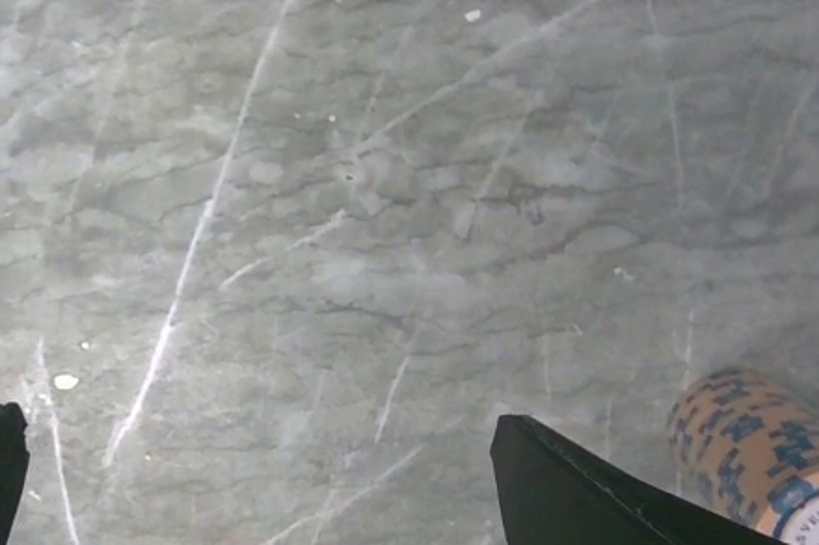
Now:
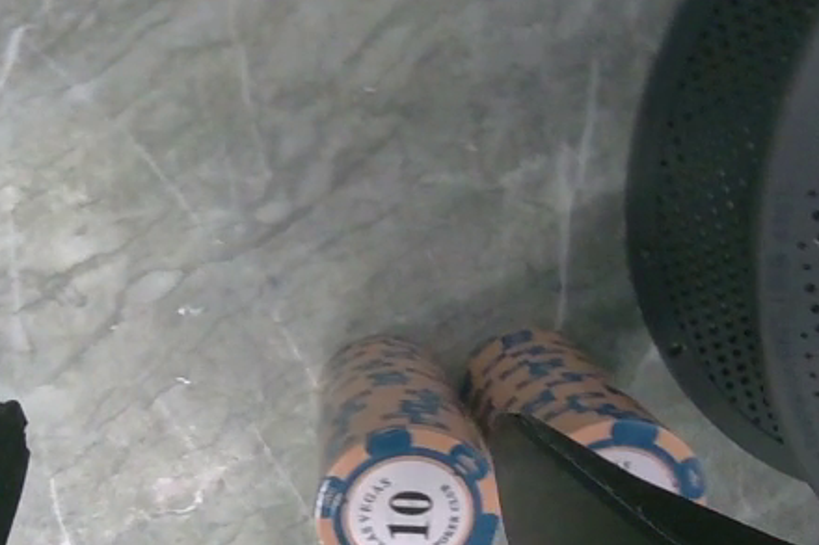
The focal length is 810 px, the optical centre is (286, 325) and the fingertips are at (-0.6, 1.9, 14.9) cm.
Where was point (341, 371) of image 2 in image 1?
[719, 388]
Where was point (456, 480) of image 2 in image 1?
out of view
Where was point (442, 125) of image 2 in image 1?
out of view
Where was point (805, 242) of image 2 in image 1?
out of view
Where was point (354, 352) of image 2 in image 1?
[744, 378]
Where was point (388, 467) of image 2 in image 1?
out of view
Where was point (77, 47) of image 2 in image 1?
[679, 2]
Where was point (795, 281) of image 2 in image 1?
out of view
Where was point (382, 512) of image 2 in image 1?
out of view
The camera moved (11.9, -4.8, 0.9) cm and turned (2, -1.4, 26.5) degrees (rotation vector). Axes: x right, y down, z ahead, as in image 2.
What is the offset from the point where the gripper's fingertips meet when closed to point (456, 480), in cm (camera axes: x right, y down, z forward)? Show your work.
In image 1: out of view, so can't triangulate
Depth ≈ 17.1 cm
Right of the camera = (x - centre x) * depth / focal length = (456 - 286) * 17.1 / 810 = 3.6 cm
Down from the camera = (y - centre y) * depth / focal length = (480 - 325) * 17.1 / 810 = 3.3 cm
Offset = (right, down, depth) - fingertips = (3.6, 3.3, 17.1) - (-0.6, 1.9, 14.9) = (4.2, 1.4, 2.2) cm
Between the fingers? no
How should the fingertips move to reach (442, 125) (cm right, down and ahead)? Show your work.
In image 1: out of view, so can't triangulate
Depth ≈ 21.6 cm
Right of the camera = (x - centre x) * depth / focal length = (442 - 286) * 21.6 / 810 = 4.2 cm
Down from the camera = (y - centre y) * depth / focal length = (125 - 325) * 21.6 / 810 = -5.3 cm
Offset = (right, down, depth) - fingertips = (4.2, -5.3, 21.6) - (-0.6, 1.9, 14.9) = (4.8, -7.2, 6.7) cm
Between the fingers? no
